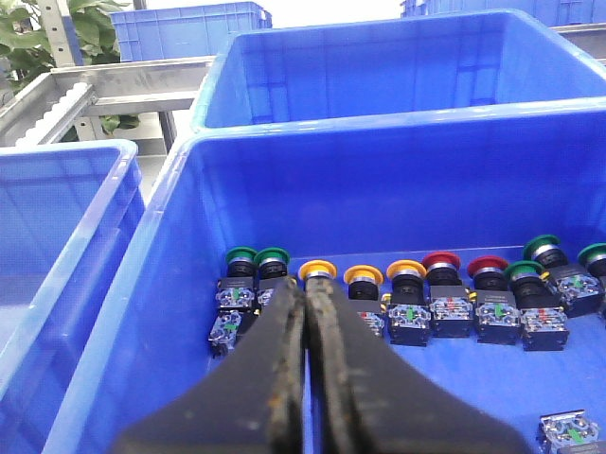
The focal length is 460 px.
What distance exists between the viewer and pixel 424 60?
2.323 feet

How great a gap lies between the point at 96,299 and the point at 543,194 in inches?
16.22

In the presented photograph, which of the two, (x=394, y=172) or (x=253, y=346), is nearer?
(x=253, y=346)

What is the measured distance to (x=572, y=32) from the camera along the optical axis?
1040 mm

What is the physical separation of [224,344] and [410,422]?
37.3cm

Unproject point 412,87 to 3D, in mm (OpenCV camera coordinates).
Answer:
(170, -186, 731)

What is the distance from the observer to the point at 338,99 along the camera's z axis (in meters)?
0.747

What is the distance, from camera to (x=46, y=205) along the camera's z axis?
47.3 centimetres

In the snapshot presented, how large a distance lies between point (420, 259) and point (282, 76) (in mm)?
380

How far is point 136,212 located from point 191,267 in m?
0.073

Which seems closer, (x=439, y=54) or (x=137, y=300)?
(x=137, y=300)

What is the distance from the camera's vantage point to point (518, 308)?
1.354 ft

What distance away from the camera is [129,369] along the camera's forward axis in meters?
0.269

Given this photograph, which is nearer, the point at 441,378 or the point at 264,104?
the point at 441,378

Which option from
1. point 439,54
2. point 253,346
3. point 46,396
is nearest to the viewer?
point 253,346

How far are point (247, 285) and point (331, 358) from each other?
0.386 m

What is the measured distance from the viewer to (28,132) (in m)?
0.838

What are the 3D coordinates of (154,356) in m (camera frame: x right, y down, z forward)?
(-0.098, 0.099, 0.307)

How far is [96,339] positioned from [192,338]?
135 millimetres

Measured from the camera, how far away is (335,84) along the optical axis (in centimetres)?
73.3

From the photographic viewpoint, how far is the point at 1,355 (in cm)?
25.3

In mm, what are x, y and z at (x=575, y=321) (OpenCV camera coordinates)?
(246, 104, 425)

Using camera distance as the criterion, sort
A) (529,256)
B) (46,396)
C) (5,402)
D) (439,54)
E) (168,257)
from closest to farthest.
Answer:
(5,402) < (46,396) < (168,257) < (529,256) < (439,54)
